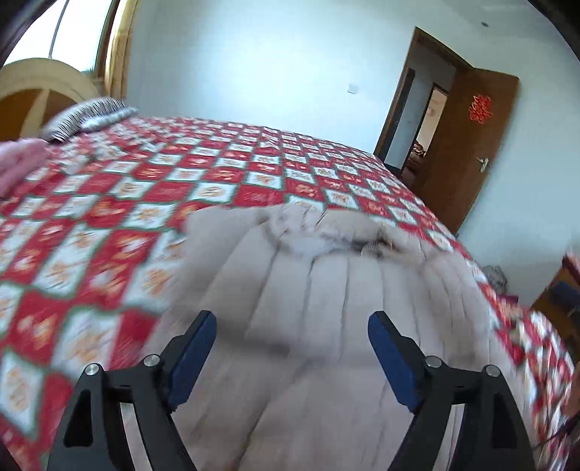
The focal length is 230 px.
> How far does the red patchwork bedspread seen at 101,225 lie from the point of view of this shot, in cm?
27.9 cm.
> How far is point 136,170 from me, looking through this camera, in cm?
44.7 cm.
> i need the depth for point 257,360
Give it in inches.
6.4 in.
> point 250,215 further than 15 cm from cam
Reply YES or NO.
YES.
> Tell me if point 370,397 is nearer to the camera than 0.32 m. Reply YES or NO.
YES.
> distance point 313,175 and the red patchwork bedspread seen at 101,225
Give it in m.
0.547 m.
